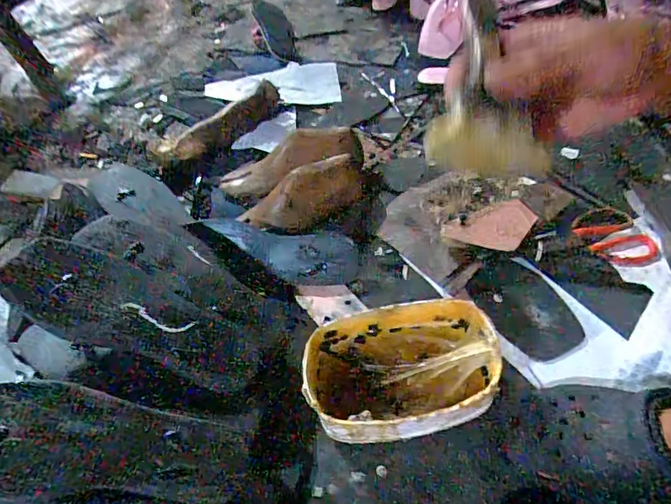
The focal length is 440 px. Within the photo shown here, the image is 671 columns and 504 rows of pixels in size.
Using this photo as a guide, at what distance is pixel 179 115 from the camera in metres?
0.89

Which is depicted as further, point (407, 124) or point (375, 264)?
point (407, 124)

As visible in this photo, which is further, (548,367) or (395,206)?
(395,206)

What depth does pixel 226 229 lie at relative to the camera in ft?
2.02

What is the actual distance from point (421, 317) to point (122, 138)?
0.71 metres

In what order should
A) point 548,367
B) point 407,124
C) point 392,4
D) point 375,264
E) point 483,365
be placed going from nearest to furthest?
point 483,365, point 548,367, point 375,264, point 407,124, point 392,4

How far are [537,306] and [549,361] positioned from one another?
0.229 feet

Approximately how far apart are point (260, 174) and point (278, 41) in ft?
1.98

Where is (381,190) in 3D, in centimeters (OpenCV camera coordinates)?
(6.9, -9.3, 67.4)

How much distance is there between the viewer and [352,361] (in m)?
0.51

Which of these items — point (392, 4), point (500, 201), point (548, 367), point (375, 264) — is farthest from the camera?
point (392, 4)

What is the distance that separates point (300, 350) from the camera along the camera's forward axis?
563 mm

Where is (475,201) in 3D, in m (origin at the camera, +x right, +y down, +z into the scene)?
(0.223, -0.080, 0.707)

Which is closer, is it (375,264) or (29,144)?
(375,264)

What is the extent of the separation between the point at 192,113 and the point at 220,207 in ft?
0.89

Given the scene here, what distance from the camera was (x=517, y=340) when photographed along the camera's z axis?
542 millimetres

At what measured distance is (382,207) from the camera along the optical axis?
65.5 cm

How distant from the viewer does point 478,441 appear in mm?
477

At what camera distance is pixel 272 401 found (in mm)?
520

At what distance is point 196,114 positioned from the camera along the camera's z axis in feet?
2.90

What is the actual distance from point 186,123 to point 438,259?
58.1cm

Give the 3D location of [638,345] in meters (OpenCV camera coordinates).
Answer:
(0.355, 0.109, 0.517)

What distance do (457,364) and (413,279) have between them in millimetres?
163
